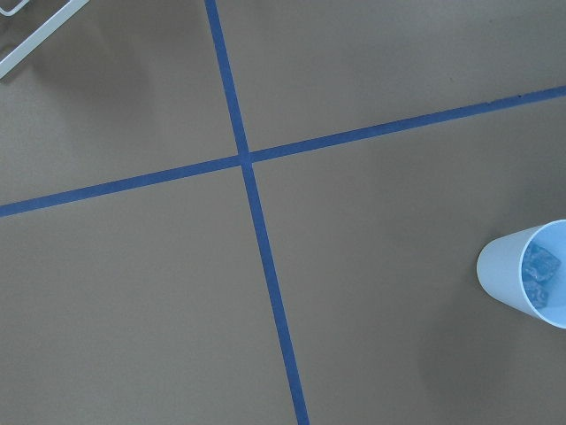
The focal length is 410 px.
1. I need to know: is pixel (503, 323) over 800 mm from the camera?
no
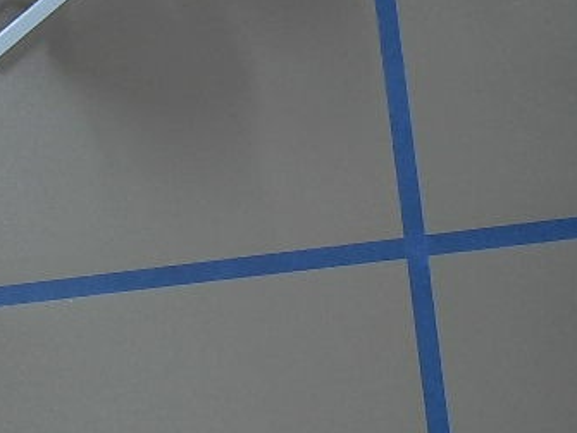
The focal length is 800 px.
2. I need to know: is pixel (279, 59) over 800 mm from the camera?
no
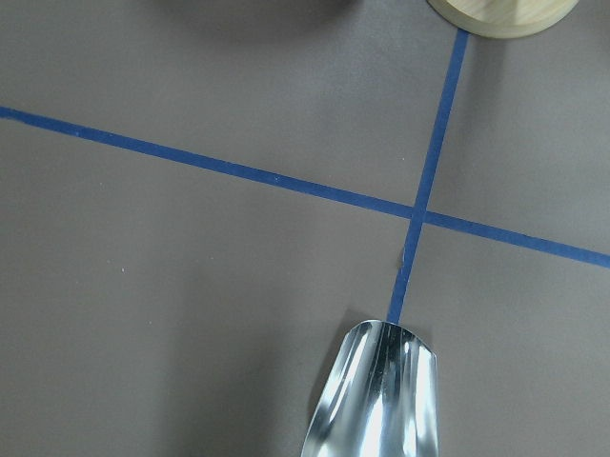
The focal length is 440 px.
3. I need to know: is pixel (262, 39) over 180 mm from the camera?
yes
